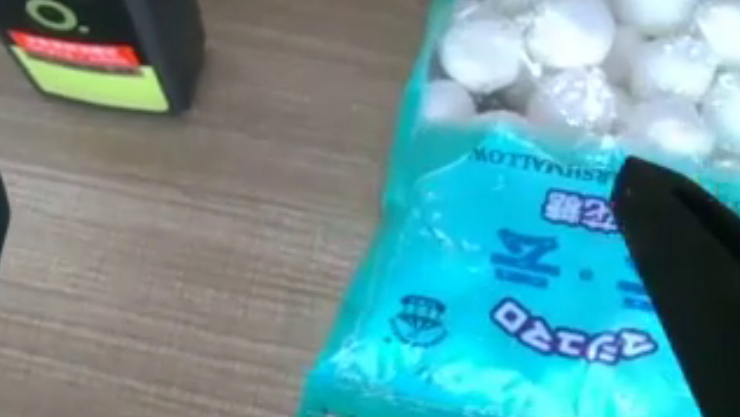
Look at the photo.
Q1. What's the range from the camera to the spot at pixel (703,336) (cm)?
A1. about 10.5 cm

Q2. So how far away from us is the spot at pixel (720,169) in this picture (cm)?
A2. about 25.9 cm

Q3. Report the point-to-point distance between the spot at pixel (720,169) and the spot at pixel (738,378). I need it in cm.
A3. about 17.6 cm

